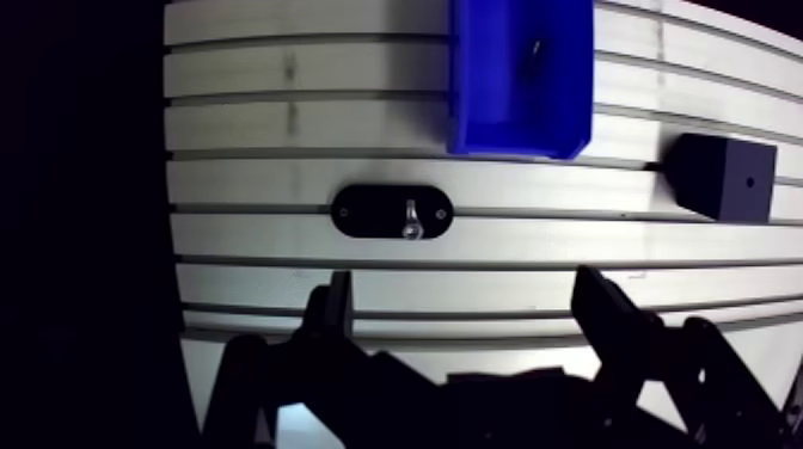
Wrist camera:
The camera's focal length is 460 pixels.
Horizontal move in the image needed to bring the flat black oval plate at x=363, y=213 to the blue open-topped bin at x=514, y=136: right.
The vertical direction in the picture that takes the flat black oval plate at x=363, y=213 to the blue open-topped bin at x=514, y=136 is up.
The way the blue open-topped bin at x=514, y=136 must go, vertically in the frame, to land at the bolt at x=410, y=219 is down.
